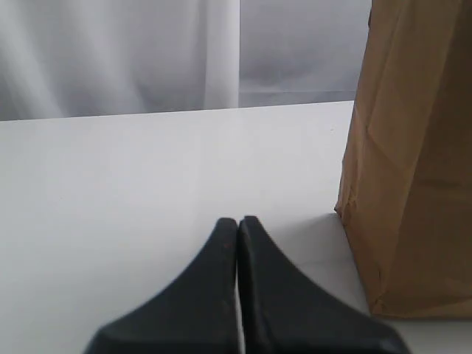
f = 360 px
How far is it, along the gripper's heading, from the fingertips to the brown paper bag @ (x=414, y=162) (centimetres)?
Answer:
11.6 cm
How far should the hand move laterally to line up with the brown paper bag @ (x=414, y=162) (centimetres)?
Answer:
Right by 11.2 cm
